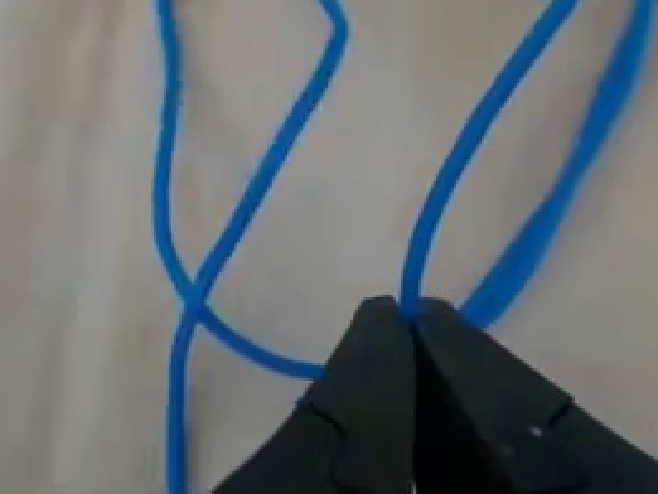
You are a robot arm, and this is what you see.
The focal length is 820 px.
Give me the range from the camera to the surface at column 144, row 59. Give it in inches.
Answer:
I'd say 5.5 inches.
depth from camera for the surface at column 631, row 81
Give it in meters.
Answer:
The depth is 0.131 meters.
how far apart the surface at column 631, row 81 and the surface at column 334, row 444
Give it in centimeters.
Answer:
Approximately 9.1 centimeters.
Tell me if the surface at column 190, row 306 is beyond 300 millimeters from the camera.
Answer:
No.
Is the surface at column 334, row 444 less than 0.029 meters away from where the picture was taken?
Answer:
No.
